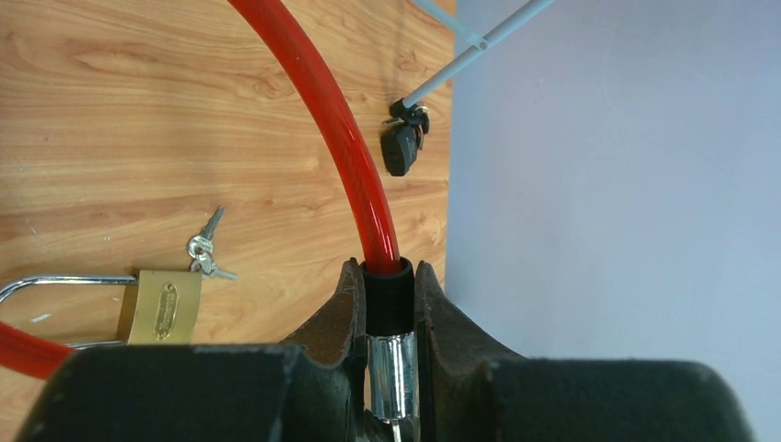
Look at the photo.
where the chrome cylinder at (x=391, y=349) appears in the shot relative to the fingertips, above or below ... below
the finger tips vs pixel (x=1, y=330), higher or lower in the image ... higher
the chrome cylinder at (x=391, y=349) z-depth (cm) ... 12.5
